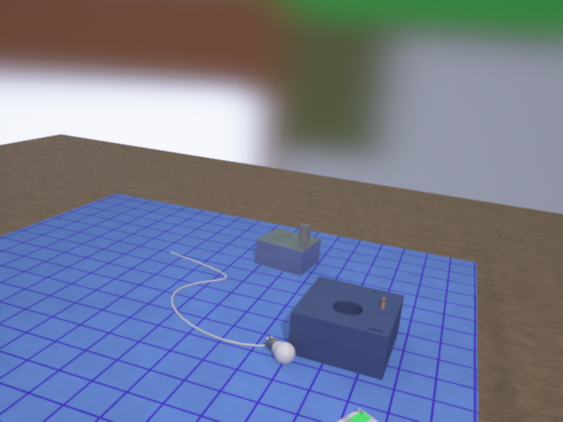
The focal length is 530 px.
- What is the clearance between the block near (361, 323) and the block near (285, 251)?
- 143 millimeters
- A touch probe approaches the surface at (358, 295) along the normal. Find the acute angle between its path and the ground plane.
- 90 deg
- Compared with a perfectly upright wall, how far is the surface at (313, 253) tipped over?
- 0 deg
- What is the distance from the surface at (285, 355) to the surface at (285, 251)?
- 322 millimeters
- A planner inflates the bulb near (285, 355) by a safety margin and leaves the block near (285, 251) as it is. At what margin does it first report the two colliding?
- 262 millimeters
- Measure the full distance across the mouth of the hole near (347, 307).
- 43 millimeters
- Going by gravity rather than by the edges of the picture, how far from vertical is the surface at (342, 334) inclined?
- 0 deg
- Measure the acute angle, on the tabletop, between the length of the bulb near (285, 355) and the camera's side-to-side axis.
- 53 deg
